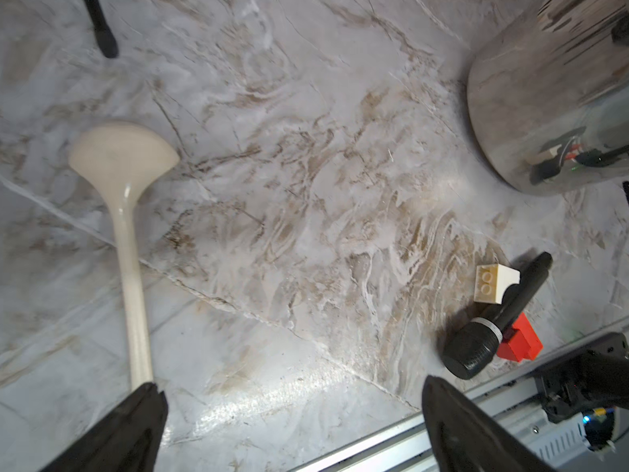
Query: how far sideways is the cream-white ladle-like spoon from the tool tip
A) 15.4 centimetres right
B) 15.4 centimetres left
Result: B) 15.4 centimetres left
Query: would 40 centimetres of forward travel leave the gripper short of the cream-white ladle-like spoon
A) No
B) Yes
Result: A) No
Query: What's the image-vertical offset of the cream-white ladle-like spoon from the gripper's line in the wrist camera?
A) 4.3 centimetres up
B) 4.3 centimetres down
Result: A) 4.3 centimetres up
